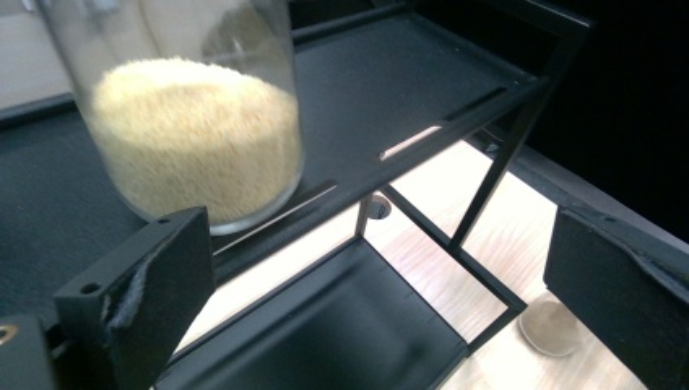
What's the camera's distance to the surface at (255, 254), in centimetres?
approximately 13.4 centimetres

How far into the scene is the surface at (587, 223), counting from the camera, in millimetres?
approximately 79 millimetres

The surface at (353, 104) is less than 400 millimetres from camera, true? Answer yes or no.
yes

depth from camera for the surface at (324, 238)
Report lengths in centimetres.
approximately 49.2 centimetres

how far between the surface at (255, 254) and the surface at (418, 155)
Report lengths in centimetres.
approximately 8.7 centimetres

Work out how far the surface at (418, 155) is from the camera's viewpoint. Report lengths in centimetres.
approximately 16.7 centimetres

